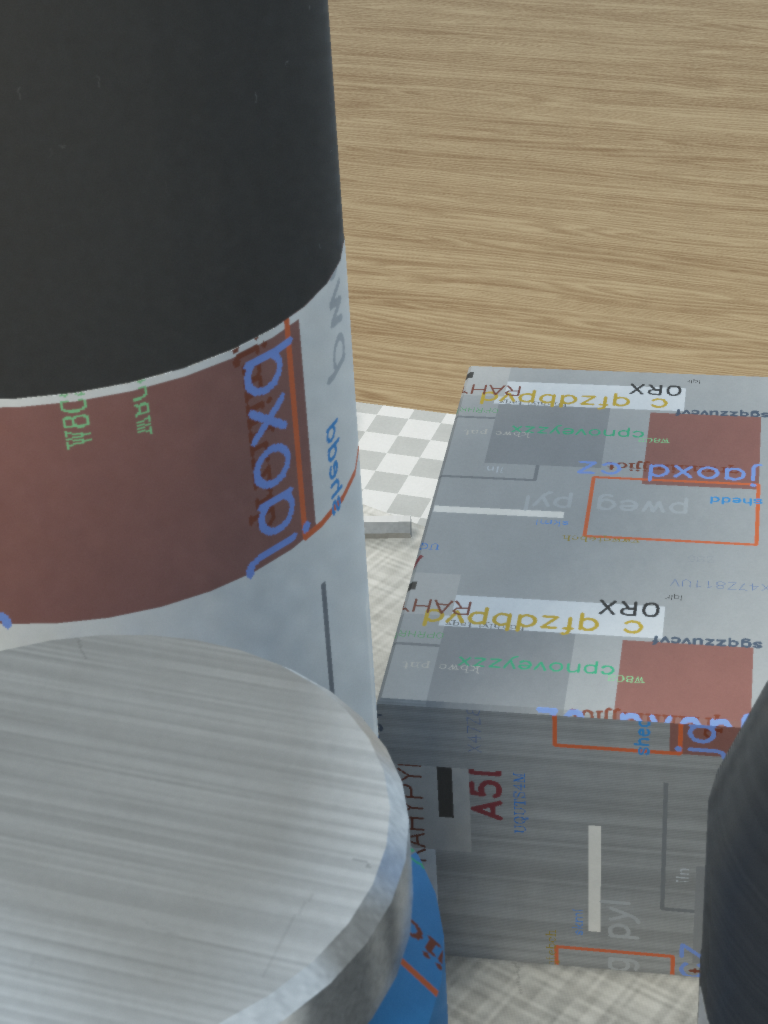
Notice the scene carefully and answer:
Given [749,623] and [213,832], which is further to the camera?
[749,623]

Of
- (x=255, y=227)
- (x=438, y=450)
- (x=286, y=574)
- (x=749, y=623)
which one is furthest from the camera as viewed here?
(x=438, y=450)

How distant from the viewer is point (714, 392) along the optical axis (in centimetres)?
45.1

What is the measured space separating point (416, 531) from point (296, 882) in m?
0.307

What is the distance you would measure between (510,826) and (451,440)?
0.096 metres

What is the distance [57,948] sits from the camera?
0.212m

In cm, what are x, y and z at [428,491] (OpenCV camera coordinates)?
(1.2, -0.5, 54.2)

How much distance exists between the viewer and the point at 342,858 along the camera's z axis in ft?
0.726

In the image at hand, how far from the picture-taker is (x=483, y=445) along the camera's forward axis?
1.434 feet

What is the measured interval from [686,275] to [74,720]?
81.59 inches

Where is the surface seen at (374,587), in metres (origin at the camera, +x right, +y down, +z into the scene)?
(-0.002, 0.018, 0.504)

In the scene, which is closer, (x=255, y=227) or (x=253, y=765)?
(x=253, y=765)

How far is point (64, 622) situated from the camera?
29.4 centimetres

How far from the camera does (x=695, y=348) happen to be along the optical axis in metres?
2.123

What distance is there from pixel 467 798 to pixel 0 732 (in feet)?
0.484

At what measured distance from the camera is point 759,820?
210 mm

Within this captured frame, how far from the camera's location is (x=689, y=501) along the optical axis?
41.5 cm

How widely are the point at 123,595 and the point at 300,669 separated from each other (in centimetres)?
3.7

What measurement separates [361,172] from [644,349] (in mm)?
569

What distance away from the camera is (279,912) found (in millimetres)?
215

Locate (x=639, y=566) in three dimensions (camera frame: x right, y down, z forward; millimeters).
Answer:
(49, 10, 396)

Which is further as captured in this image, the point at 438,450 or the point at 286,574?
the point at 438,450

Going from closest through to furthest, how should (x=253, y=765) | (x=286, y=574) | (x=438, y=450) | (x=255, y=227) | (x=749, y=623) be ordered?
(x=253, y=765) → (x=255, y=227) → (x=286, y=574) → (x=749, y=623) → (x=438, y=450)
